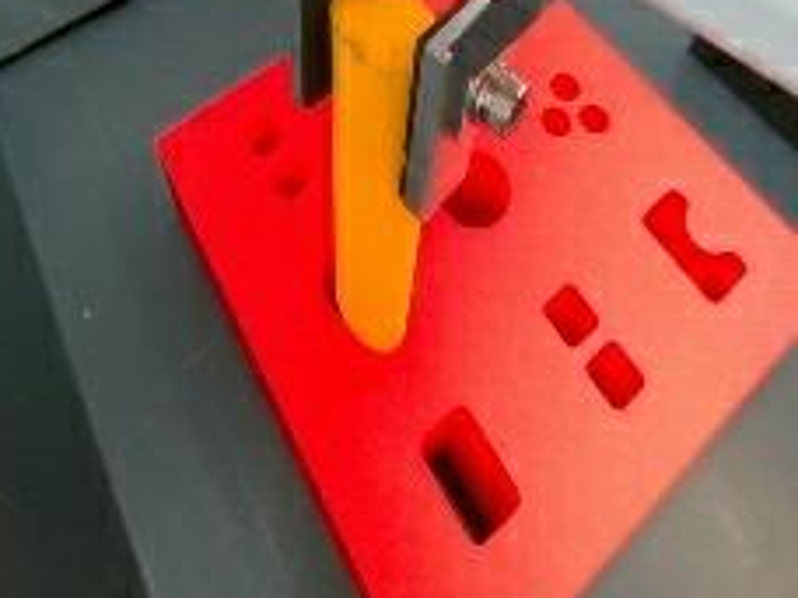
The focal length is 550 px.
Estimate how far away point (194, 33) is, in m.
0.378
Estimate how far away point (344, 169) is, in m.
0.151
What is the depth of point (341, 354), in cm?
22.7
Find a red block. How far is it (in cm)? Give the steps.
Position in the image: (600, 292)
Endpoints: (283, 422), (751, 192)
Apparent size = sqrt((751 - 283)**2 + (422 - 192)**2) = 521 px
Real size ~ 23.3 cm
Depth = focal length * real size / apparent size = 550 * 23.3 / 521 = 24.6 cm
